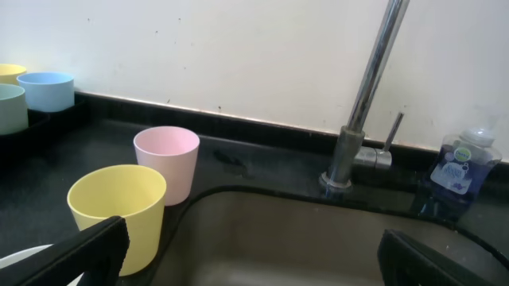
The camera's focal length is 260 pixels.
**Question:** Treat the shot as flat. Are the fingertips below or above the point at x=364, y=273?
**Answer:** In the shot, the fingertips are above the point at x=364, y=273.

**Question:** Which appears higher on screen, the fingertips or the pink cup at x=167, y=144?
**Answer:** In the picture, the pink cup at x=167, y=144 appears higher than the fingertips.

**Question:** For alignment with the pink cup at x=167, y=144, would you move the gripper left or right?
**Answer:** With the gripper as reference, the pink cup at x=167, y=144 sits to the left.

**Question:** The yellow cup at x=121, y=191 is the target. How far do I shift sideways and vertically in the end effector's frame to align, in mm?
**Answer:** The alignment correction needed for the yellow cup at x=121, y=191 in the end effector's frame is 137 mm left and 89 mm down.

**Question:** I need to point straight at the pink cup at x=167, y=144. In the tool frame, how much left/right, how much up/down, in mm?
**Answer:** Aligning the claw with the pink cup at x=167, y=144 in the gripper frame takes 118 mm left and 85 mm down.

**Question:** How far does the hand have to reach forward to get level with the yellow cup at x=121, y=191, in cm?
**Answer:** Depth-wise, along the approach, the yellow cup at x=121, y=191 lies in front of the fingers by 13.8 cm.

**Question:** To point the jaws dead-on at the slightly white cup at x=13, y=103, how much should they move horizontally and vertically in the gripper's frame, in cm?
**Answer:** The alignment correction needed for the slightly white cup at x=13, y=103 in the gripper's own frame is 33.5 cm left and 4.1 cm down.

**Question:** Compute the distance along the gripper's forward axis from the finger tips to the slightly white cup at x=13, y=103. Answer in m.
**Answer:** Measured along the approach axis, the fingertips are short of the slightly white cup at x=13, y=103 by 0.264 m.

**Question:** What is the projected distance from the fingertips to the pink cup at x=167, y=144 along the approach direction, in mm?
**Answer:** Only counting the approach direction, the pink cup at x=167, y=144 is forward of the fingertip plane by 232 mm.

